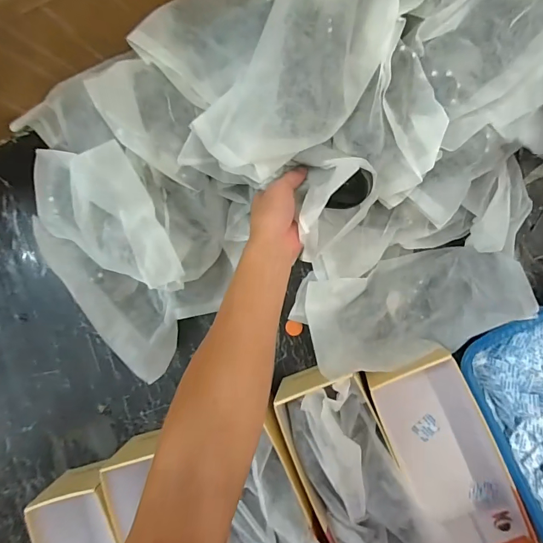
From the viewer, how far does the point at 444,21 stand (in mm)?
391

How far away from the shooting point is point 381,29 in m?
0.380

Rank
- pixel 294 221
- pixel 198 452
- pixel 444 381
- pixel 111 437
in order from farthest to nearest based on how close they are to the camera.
1. pixel 111 437
2. pixel 444 381
3. pixel 294 221
4. pixel 198 452

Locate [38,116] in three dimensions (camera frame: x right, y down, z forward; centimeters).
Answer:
(-35.0, -23.8, 60.0)

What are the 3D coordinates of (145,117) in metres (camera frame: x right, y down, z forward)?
(-0.154, -0.193, 0.478)

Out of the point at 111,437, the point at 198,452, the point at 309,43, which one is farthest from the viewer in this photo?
the point at 111,437

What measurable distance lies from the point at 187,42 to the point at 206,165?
0.473 feet

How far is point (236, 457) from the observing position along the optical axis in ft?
1.095

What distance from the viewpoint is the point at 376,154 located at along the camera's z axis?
429 millimetres

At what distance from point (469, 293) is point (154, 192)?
0.437 meters

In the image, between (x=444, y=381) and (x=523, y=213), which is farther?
(x=444, y=381)

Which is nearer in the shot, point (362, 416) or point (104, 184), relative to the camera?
point (104, 184)

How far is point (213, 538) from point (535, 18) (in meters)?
0.570

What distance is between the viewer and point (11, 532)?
736 millimetres

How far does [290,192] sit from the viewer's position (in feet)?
1.449

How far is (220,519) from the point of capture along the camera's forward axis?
0.310 m

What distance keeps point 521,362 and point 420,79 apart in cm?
40.2

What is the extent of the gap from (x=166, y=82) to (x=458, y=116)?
354 mm

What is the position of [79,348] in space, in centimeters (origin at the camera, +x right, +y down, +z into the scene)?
(-31.8, 12.7, 68.0)

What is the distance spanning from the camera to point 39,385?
0.692 m

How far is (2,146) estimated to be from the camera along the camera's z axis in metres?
0.666

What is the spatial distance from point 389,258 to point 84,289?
1.442 feet

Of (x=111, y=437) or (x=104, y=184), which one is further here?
(x=111, y=437)
